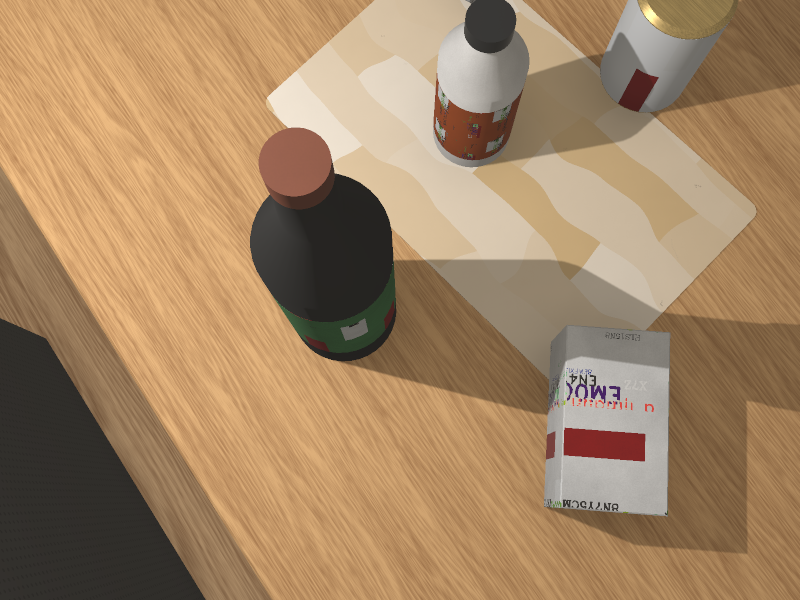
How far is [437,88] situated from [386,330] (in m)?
0.168

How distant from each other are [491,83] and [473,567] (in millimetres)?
325

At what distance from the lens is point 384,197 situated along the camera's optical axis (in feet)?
2.242

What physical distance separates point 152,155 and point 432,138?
0.703 feet

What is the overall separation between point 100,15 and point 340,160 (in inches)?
8.96

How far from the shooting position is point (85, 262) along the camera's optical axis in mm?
675

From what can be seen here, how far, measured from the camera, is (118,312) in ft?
2.188

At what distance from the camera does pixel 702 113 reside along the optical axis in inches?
27.43

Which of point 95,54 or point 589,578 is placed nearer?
point 589,578

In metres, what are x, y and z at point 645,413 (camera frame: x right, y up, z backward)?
(0.156, -0.072, -0.578)

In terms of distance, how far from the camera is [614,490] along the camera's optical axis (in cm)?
56.8

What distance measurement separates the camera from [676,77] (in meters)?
0.635

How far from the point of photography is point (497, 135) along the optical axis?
25.06 inches

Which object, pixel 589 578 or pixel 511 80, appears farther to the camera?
pixel 589 578

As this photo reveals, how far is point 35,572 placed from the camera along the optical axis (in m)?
0.940

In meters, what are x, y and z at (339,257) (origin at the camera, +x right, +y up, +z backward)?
(-0.030, 0.021, -0.446)

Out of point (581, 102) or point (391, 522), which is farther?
point (581, 102)
